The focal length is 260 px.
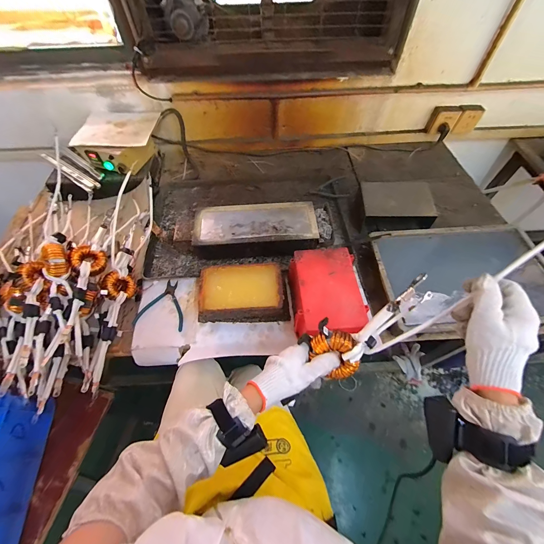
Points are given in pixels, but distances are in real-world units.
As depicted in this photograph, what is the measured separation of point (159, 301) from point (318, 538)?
1.950ft

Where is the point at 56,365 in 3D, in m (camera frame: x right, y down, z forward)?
(-0.492, 0.214, 0.605)

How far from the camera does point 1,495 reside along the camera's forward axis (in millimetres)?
528

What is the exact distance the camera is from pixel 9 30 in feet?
2.681

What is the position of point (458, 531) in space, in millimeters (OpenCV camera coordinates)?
(201, 280, 285)

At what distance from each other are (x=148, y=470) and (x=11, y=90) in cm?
129.6

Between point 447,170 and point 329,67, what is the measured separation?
0.573 m

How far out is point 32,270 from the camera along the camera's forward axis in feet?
2.056

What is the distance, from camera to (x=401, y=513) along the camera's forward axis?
3.611ft

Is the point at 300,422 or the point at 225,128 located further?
the point at 300,422

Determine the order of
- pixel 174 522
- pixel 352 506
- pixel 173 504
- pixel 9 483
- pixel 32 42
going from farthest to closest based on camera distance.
pixel 352 506 > pixel 32 42 > pixel 9 483 > pixel 173 504 > pixel 174 522

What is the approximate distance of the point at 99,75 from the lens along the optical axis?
93.7cm

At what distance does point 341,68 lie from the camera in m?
0.896

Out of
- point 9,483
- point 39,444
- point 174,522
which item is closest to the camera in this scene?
point 174,522

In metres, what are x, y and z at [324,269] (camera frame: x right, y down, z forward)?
(0.125, -0.006, 0.624)

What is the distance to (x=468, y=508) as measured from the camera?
27.8 centimetres

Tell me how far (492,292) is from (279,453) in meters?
0.479

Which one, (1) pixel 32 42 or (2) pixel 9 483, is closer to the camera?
(2) pixel 9 483

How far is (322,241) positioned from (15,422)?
0.811 metres

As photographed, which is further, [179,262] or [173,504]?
[179,262]

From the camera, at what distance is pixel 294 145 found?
1.107 metres

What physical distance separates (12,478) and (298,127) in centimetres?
129.9

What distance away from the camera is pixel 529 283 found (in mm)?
712
